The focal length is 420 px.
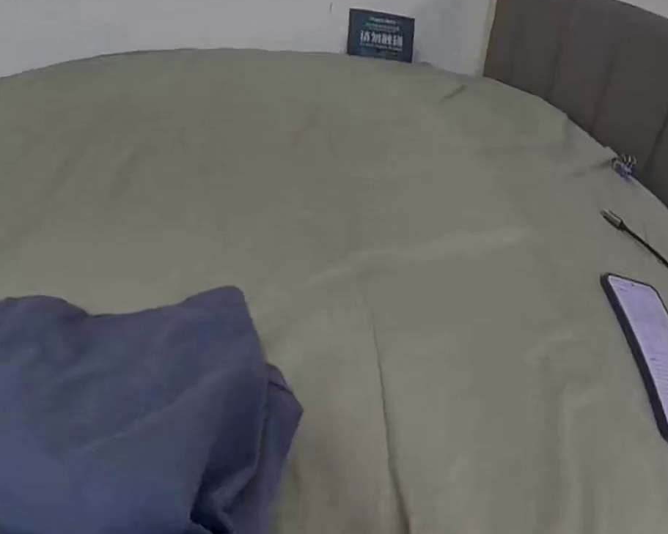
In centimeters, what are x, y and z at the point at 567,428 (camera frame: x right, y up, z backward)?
(14.8, -8.5, -22.1)

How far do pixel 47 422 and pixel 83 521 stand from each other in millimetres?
45

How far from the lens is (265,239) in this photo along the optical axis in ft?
0.954

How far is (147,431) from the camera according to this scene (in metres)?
0.131

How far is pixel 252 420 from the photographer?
0.487 ft

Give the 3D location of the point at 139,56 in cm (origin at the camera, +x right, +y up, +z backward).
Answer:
(-40.3, 51.7, -83.8)

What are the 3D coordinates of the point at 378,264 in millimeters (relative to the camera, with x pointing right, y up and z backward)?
(31, 3, -291)

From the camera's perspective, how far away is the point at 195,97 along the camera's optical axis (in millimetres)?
537

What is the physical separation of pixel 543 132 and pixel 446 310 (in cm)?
48.5

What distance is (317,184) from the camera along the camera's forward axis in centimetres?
36.3

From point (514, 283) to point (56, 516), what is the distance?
1.054 ft

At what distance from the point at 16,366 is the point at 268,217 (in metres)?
0.208

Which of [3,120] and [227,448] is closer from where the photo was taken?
[227,448]

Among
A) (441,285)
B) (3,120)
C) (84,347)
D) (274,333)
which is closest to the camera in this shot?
(84,347)

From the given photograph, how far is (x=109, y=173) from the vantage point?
343mm

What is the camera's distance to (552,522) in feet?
0.572

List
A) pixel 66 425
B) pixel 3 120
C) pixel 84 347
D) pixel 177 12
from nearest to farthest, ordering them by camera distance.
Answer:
pixel 66 425
pixel 84 347
pixel 3 120
pixel 177 12

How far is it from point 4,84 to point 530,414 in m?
1.089

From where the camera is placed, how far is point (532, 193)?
433mm

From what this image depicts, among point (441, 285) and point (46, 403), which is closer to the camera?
point (46, 403)

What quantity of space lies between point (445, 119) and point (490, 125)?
77 millimetres

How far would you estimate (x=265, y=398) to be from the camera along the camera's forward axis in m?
0.159

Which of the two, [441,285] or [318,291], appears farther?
[441,285]
